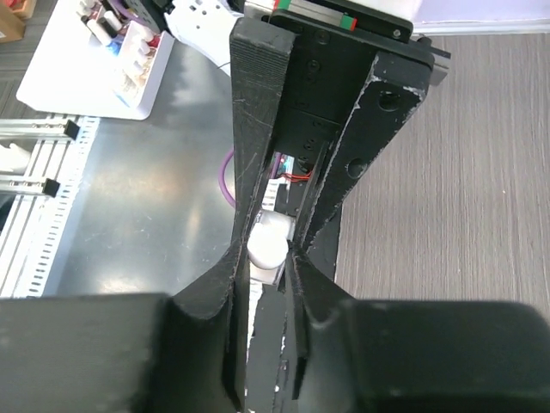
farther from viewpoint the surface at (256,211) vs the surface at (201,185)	The surface at (201,185).
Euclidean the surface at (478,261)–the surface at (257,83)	43 centimeters.
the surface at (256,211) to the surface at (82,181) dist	55 centimeters.
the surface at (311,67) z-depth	13 centimeters.
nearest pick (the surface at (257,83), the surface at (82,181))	The surface at (257,83).
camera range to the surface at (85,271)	54 centimeters.
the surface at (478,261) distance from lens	44 centimeters.
